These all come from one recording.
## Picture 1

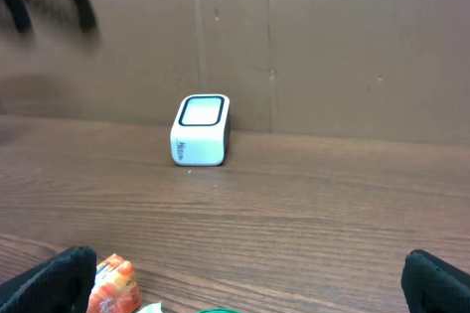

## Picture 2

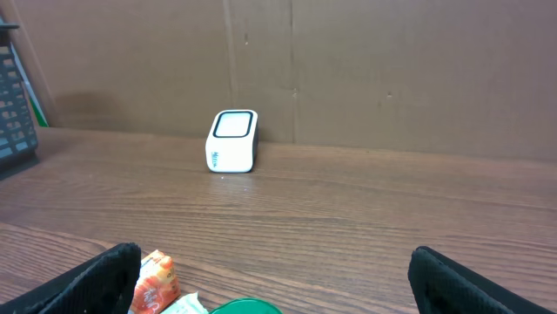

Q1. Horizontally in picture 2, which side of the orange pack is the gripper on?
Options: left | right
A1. right

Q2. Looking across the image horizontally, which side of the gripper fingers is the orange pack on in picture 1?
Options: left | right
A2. left

